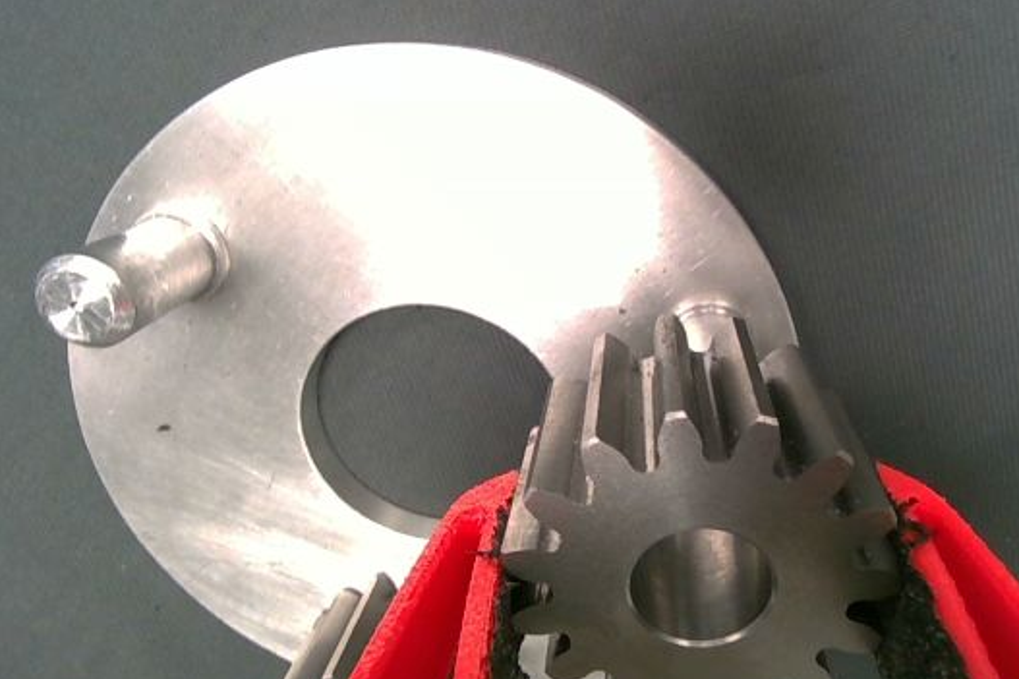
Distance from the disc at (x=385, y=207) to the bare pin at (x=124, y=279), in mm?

They're about 37 mm apart.

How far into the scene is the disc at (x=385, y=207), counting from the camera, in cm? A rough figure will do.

Depth: 12 cm.

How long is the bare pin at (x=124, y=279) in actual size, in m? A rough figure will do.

Probably 0.03 m.

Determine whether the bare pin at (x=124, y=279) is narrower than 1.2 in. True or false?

true

